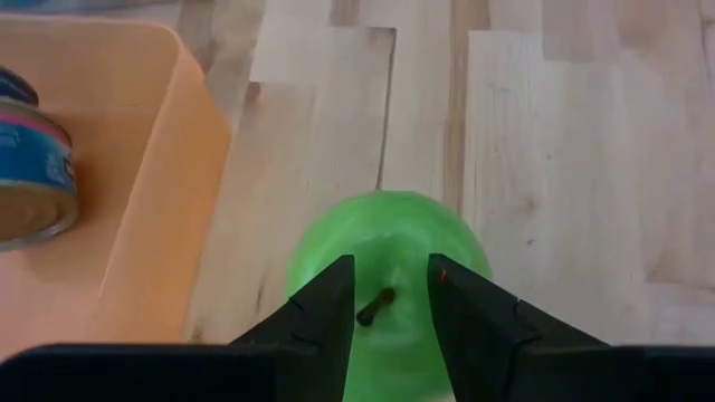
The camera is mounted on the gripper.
Input: How far must you still advance to be level with the orange tray at (123, 240)?
Output: 1.8 centimetres
Input: How far must you still advance to be level with the tin at (38, 188)?
Output: 5.5 centimetres
Input: How far must you still advance to be level with the green apple at (388, 227)?
Output: 1.0 centimetres
